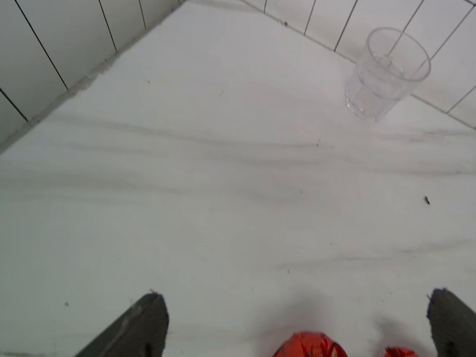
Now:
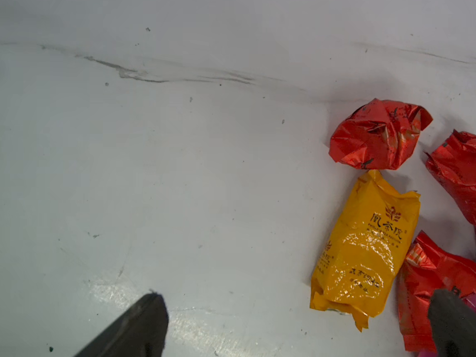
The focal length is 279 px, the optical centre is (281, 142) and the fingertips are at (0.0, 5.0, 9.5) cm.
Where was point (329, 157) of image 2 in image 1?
out of view
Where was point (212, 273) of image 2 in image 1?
out of view
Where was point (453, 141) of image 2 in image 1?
out of view
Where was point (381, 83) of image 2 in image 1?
[307, 302]
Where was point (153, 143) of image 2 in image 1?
out of view
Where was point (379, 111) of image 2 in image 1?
[295, 354]
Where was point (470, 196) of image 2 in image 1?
out of view
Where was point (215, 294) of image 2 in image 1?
out of view
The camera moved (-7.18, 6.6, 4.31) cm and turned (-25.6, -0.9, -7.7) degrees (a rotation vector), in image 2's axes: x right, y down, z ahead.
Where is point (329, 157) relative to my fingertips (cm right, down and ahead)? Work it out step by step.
Match in image 1: out of view, so can't triangulate
Estimated depth ≈ 23.8 cm
Right of the camera = (x - centre x) · depth / focal length = (329 - 281) · 23.8 / 279 = 4.1 cm
Down from the camera = (y - centre y) · depth / focal length = (157 - 142) · 23.8 / 279 = 1.3 cm
From the fingertips = (right, down, depth) - fingertips = (4.1, 1.3, 23.8) - (0.0, 5.0, 9.5) = (4.1, -3.7, 14.3) cm
If I closed now, would that point be between the fingertips? no
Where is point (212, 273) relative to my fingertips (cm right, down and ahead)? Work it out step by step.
Match in image 1: out of view, so can't triangulate
Estimated depth ≈ 20.8 cm
Right of the camera ≈ -5.2 cm
Down from the camera ≈ 9.1 cm
From the fingertips = (right, down, depth) - fingertips = (-5.2, 9.1, 20.8) - (0.0, 5.0, 9.5) = (-5.2, 4.1, 11.3) cm
If I closed now, would that point be between the fingertips? no
